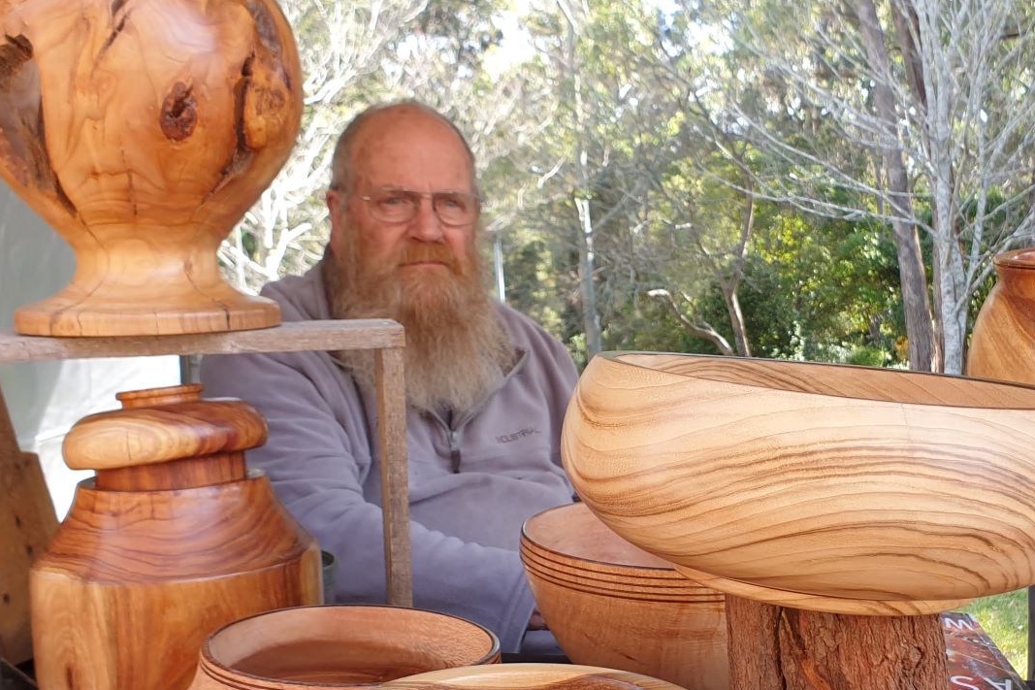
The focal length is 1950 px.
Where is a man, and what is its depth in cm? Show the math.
Pixel: (445, 373)
Opposite edges: (371, 110), (449, 612)
Apparent span = √((449 - 371)² + (612 - 110)²) = 508 px
Actual span ≈ 64.1 cm
Depth = focal length × actual span / apparent span = 1950 × 64.1 / 508 = 246.1 cm
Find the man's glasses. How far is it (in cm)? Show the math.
Pixel: (413, 197)
Opposite edges: (362, 197), (479, 209)
Apparent span = √((479 - 362)² + (209 - 197)²) = 118 px
Actual span ≈ 15.4 cm
Depth = focal length × actual span / apparent span = 1950 × 15.4 / 118 = 254.5 cm
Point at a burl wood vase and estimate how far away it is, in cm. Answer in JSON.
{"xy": [158, 558], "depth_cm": 129.2}
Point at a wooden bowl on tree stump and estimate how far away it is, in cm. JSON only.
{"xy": [841, 584], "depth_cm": 101.9}
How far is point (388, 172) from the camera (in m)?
2.53
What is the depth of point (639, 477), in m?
1.02
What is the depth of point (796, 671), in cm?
111.6
